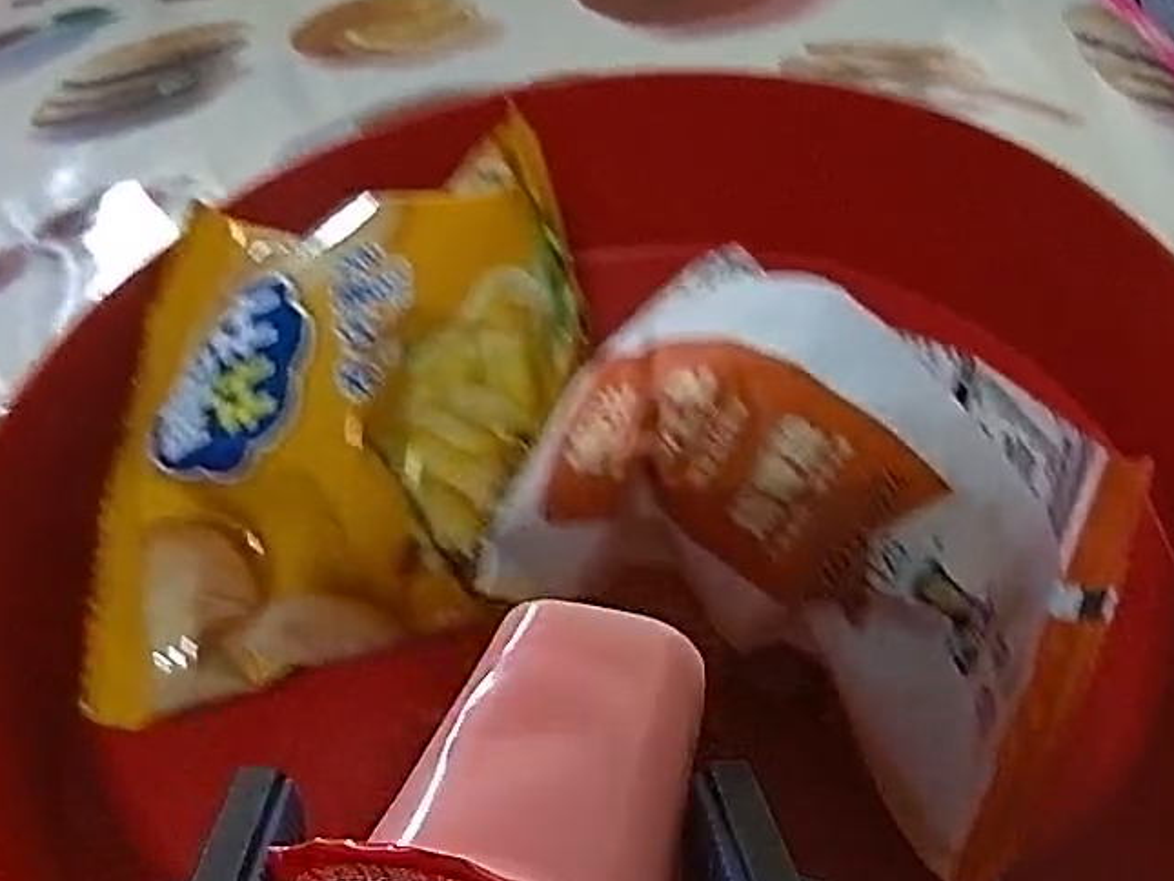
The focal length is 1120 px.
1. Which is it in the photo: is the red bowl near <969, 239> up or down from the yellow chip bag near <343, 395>?
[a] up
[b] down
[a]
2. Does the yellow chip bag near <343, 395> measure narrower than 11 cm?
[a] Yes
[b] No
[a]
3. The red bowl near <969, 239> stays where it is. Does the yellow chip bag near <343, 395> need to be moved left or right to reach it?
[a] right
[b] left
[a]
4. For horizontal centring in the photo, must the orange-and-white packet travel left or right?
[a] right
[b] left
[b]
5. To be placed on the red bowl near <969, 239>, does the orange-and-white packet have to go down or up in the frame?
[a] up
[b] down
[a]
6. Is the red bowl near <969, 239> closer to the camera or farther from it than the orange-and-white packet?
[a] farther
[b] closer
[a]
